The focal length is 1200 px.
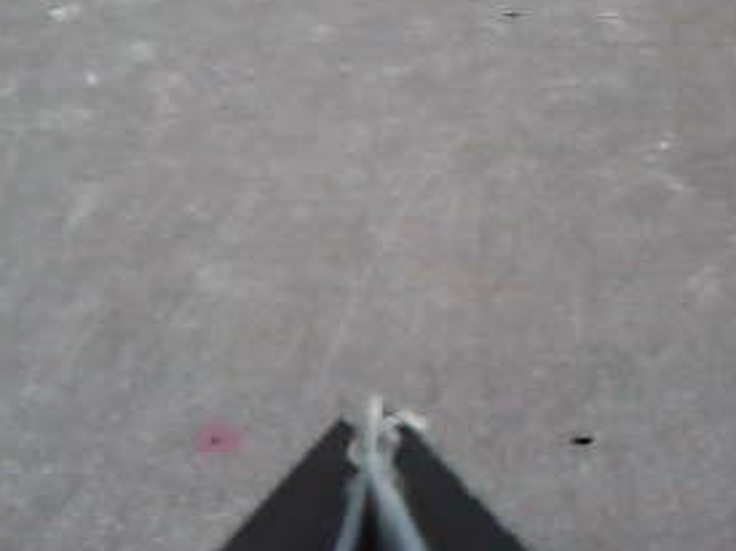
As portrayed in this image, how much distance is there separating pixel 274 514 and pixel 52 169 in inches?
12.14

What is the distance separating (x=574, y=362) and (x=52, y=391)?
0.133 meters

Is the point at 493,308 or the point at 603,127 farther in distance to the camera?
the point at 603,127

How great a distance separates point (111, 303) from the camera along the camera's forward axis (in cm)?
33.6

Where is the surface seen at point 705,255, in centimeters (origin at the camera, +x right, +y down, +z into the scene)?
(9.8, -0.6, 34.8)

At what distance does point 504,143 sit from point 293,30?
0.117m

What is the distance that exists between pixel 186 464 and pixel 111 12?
261 millimetres

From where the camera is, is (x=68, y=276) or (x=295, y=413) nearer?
(x=295, y=413)

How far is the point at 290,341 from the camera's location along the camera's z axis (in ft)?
1.057

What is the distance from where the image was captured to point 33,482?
0.284m

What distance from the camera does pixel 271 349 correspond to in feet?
1.051

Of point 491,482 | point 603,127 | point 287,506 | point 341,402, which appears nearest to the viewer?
point 287,506

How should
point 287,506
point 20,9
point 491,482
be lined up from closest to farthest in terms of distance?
point 287,506, point 491,482, point 20,9

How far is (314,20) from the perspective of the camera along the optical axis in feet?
1.573

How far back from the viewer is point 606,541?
266 millimetres

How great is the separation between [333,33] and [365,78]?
0.130 ft

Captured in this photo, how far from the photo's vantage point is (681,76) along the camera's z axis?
17.09 inches

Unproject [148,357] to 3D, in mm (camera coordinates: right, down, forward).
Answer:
(-58, 21, 318)

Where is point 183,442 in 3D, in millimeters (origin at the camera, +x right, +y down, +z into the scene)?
(-44, 40, 294)

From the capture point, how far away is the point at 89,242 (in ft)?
1.182

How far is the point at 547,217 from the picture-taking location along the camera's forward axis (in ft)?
1.198

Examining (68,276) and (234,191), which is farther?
(234,191)

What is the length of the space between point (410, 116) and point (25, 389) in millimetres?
170
